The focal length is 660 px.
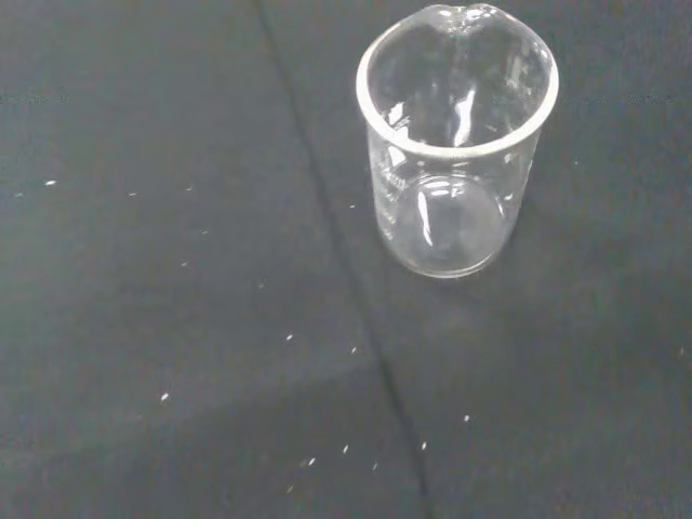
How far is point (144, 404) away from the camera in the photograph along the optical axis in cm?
28.6

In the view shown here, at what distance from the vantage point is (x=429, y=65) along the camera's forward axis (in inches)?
10.37

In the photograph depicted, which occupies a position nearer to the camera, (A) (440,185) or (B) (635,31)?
(A) (440,185)

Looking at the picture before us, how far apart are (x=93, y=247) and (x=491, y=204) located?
0.193 metres

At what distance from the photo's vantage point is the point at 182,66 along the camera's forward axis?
1.237 feet

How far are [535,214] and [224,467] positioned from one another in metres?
0.180

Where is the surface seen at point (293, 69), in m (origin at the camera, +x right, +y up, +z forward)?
(-0.031, 0.106, 0.369)

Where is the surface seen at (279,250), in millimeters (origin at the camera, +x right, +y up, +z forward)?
(-33, 5, 316)

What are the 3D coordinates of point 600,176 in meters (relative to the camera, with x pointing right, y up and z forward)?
(0.121, 0.040, 0.319)

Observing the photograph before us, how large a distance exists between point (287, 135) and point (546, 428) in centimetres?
19.2

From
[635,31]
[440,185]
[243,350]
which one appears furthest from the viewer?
[635,31]

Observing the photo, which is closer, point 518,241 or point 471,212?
point 471,212

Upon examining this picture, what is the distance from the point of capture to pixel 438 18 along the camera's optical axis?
0.250 meters

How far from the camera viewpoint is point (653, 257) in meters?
0.298

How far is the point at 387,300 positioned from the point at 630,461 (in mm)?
117

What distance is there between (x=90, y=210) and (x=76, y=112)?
6.7 cm

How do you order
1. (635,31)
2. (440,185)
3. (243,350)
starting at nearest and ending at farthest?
1. (440,185)
2. (243,350)
3. (635,31)

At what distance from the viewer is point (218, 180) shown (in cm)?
33.8

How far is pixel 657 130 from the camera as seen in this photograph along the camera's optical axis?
0.329m

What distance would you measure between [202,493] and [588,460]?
15.3 cm

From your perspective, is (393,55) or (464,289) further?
(464,289)

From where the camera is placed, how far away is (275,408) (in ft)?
0.920

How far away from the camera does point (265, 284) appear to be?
0.308 meters
